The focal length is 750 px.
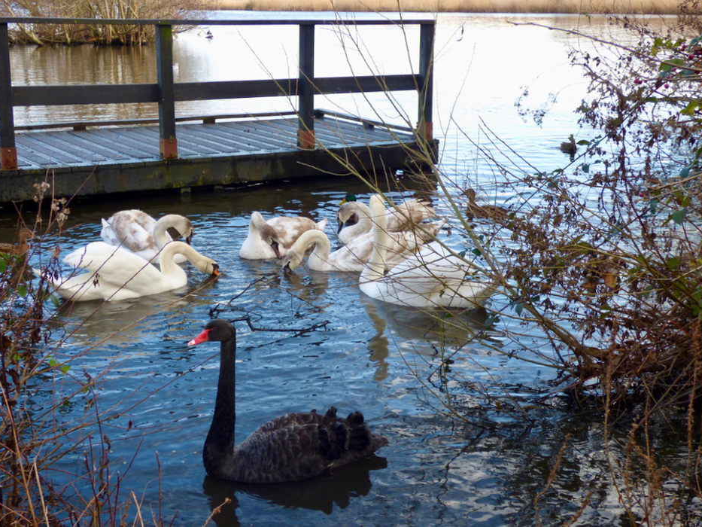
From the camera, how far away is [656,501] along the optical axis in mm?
4368

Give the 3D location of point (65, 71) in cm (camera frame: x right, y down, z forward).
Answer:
(-893, -601, 2339)

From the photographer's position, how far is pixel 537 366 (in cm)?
599

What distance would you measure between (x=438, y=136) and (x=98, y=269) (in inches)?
404

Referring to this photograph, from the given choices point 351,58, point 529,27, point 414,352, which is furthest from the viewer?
point 529,27

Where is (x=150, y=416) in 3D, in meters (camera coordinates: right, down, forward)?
(-1.39, 1.06, 5.16)

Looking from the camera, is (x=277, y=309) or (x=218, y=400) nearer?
(x=218, y=400)

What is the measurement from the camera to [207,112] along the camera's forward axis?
57.6 feet

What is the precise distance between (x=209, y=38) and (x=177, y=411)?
122 feet

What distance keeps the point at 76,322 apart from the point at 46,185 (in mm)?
3137

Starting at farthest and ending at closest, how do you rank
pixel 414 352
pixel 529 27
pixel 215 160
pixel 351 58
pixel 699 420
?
1. pixel 529 27
2. pixel 351 58
3. pixel 215 160
4. pixel 414 352
5. pixel 699 420

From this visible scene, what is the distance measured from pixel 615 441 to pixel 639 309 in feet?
2.99

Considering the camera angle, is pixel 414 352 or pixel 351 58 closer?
pixel 414 352

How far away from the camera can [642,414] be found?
17.0ft

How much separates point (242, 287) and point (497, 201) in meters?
4.51

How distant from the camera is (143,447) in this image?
189 inches

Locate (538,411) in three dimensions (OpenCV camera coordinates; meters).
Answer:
(1.33, 1.05, 5.30)

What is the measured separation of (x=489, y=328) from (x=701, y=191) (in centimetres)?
214

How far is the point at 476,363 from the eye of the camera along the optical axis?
573 centimetres

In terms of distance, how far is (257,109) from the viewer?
17.5 m

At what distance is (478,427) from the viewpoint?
513 centimetres

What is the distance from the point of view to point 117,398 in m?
5.40

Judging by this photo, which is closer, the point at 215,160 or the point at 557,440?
the point at 557,440
